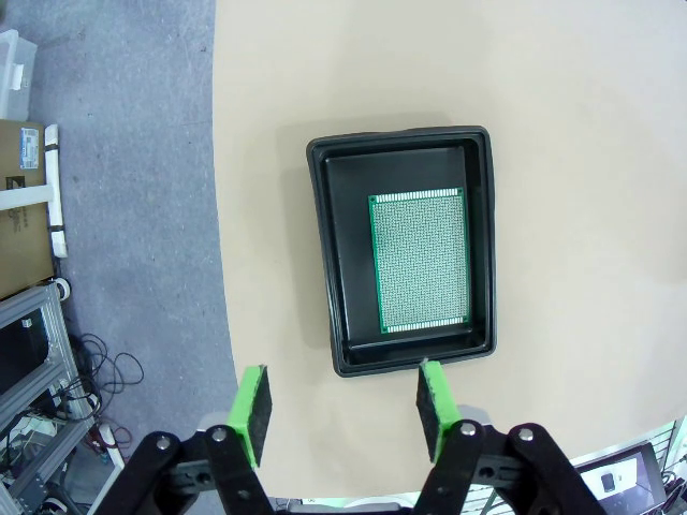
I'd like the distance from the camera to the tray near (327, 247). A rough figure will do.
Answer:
Around 29 centimetres
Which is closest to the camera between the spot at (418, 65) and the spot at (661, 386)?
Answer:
The spot at (418, 65)
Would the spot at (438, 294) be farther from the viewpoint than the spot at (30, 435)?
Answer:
Nope
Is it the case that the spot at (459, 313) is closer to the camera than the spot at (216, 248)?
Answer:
Yep
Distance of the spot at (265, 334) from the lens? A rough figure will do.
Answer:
Around 33 centimetres
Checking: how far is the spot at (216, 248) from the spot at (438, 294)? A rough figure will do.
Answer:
Around 100 centimetres
